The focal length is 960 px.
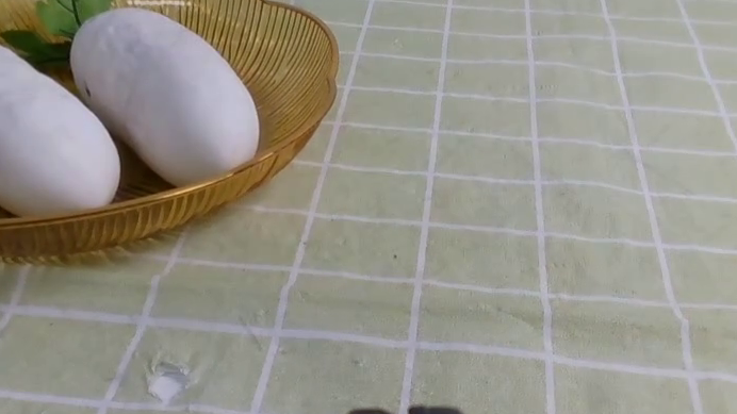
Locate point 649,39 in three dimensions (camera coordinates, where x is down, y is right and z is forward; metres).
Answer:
(-0.097, 0.163, 0.562)

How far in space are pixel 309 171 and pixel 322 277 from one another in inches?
2.97

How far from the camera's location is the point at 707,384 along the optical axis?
0.331m

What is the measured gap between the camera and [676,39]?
1.848 ft

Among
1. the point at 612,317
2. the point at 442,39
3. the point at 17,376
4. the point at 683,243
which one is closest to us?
the point at 17,376

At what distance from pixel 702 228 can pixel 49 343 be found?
0.264m

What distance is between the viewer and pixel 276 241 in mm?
392

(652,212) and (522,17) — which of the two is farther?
(522,17)

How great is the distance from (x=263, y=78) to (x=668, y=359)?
23.6 cm

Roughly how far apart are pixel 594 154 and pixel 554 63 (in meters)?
0.094

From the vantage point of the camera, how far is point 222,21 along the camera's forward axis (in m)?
0.502

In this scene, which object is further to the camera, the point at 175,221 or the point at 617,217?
the point at 617,217

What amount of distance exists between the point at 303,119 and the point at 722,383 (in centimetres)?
19.3

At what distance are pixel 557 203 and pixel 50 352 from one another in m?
0.216

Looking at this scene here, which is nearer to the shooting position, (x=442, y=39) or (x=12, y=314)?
(x=12, y=314)

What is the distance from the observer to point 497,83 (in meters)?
0.510

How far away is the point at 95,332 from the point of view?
34.5cm

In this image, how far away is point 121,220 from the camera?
35.4 cm

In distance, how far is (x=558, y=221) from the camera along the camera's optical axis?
409 mm

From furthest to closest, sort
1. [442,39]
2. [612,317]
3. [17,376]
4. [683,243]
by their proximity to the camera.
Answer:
1. [442,39]
2. [683,243]
3. [612,317]
4. [17,376]

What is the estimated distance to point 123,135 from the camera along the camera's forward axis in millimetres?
415

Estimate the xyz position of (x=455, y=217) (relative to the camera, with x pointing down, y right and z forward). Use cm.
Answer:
(0.5, 3.7, 41.0)

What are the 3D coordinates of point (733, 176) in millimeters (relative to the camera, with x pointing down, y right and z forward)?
(-14, 167, 442)
